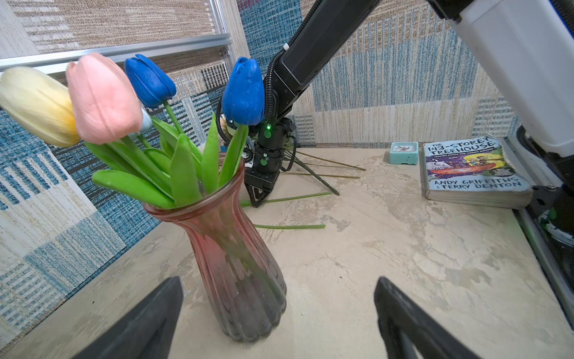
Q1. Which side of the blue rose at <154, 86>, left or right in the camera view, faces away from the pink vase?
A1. left

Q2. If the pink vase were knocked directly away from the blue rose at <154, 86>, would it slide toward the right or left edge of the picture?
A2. right

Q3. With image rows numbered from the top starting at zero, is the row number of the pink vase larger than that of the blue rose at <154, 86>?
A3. yes

